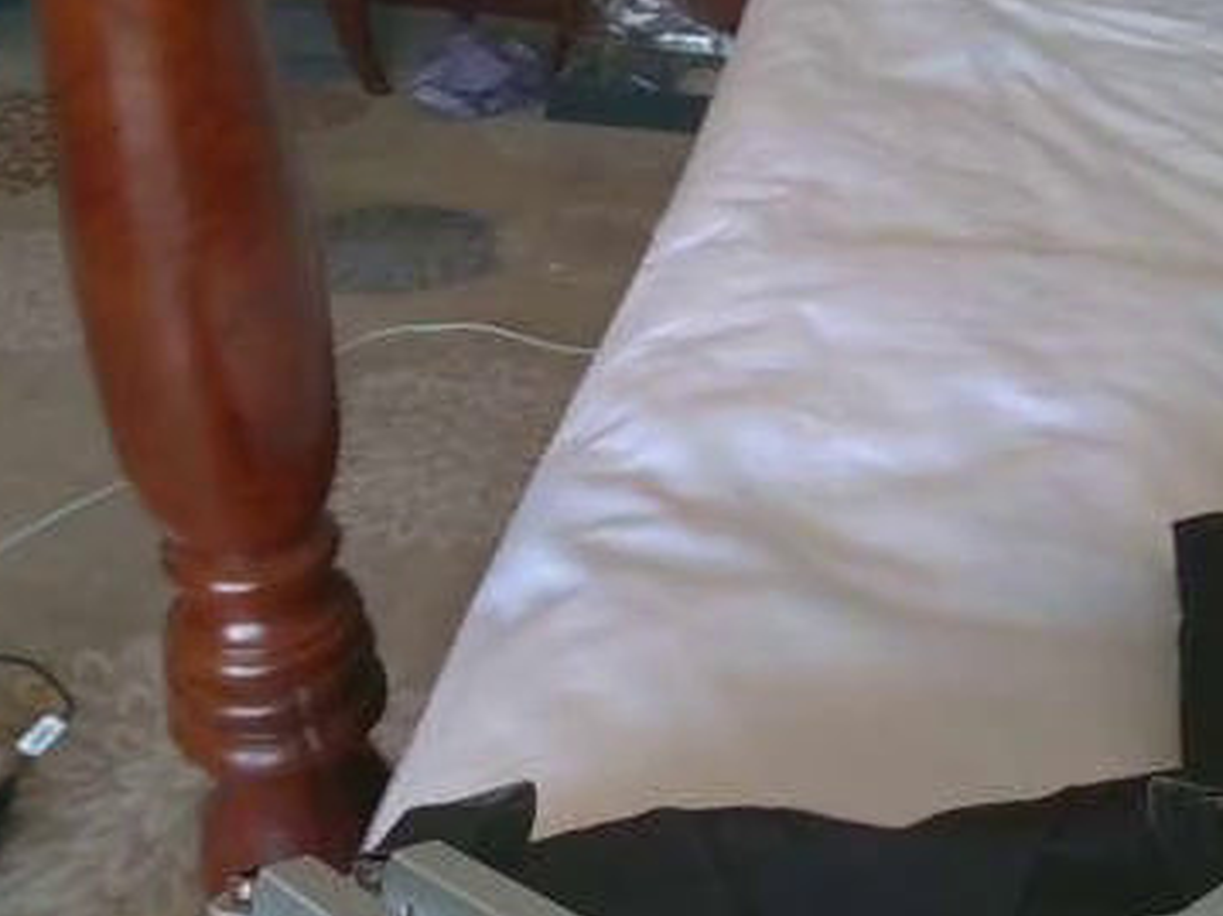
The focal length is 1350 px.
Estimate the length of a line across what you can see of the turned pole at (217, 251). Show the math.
True size ~ 9.1 cm
Endpoints: (73, 283), (310, 232)
Apparent size = sqrt((310 - 73)**2 + (283 - 232)**2) = 242 px
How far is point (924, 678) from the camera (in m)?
0.43
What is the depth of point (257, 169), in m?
0.52
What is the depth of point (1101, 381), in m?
0.60
